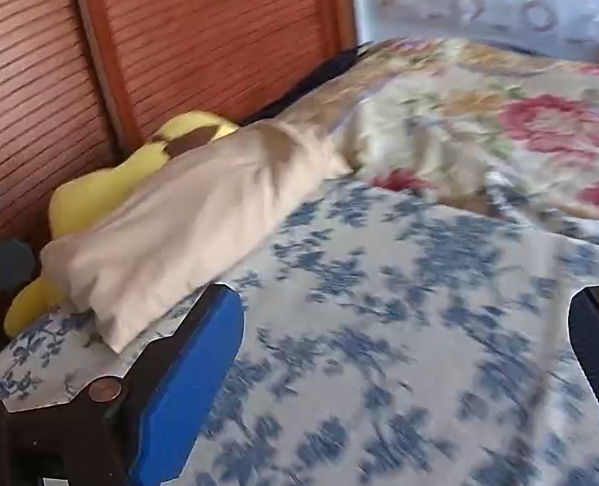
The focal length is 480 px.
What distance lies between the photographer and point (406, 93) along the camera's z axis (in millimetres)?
1093

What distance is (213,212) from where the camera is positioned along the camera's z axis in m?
0.359

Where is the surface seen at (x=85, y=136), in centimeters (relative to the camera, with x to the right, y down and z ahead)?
(-41.7, -18.3, 84.8)

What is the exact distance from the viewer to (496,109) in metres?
0.992

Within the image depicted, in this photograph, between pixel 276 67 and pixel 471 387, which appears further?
pixel 276 67

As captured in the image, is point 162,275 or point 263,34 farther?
point 263,34

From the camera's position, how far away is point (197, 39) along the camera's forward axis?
93.8 cm

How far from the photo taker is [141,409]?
3.20 inches

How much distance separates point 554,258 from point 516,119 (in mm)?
773

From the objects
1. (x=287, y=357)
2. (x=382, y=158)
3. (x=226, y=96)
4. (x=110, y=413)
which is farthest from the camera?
(x=226, y=96)

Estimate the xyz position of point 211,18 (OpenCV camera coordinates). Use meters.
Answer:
(-0.206, -0.465, 0.944)

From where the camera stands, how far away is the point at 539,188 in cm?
74.5

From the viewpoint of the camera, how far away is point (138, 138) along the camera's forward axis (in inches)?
35.52

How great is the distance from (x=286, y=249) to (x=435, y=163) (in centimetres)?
58.7

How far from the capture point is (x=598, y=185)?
716 millimetres

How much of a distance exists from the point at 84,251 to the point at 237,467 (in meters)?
0.194

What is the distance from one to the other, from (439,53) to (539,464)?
125.5 cm

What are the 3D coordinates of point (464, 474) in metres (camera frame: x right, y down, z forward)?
(0.072, 0.115, 0.205)

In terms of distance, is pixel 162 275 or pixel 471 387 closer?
pixel 471 387

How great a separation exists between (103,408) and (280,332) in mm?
223

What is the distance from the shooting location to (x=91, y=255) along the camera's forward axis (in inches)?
13.27

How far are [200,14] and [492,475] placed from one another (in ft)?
3.193

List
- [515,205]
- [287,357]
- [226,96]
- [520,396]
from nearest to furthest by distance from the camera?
[520,396] → [287,357] → [515,205] → [226,96]
